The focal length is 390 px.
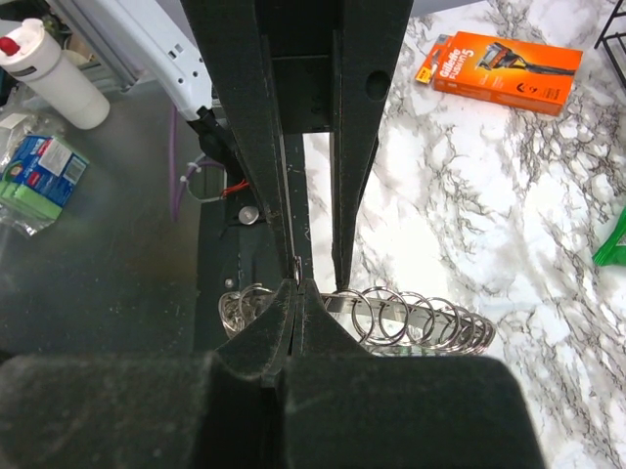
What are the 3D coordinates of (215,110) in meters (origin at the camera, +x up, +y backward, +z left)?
(0.155, -0.472, 0.123)

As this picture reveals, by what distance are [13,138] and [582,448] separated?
895mm

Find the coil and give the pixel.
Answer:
(420, 315)

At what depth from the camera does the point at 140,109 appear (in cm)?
70.2

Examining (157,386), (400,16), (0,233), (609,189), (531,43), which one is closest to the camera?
(157,386)

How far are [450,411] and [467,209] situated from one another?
497 mm

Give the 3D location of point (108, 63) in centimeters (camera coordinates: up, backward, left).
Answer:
(31.9, -69.7, 38.1)

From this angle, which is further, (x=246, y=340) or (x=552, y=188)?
(x=552, y=188)

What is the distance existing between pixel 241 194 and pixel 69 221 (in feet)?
0.99

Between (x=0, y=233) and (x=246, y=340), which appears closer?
(x=246, y=340)

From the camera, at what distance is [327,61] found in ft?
0.45

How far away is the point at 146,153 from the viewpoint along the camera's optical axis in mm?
651

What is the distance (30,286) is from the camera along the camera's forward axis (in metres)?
0.59

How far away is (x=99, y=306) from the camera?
545mm

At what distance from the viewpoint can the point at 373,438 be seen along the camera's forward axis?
30mm

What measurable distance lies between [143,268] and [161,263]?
3.0 centimetres

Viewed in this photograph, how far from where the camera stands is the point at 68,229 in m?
0.62

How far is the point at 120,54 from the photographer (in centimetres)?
70.0
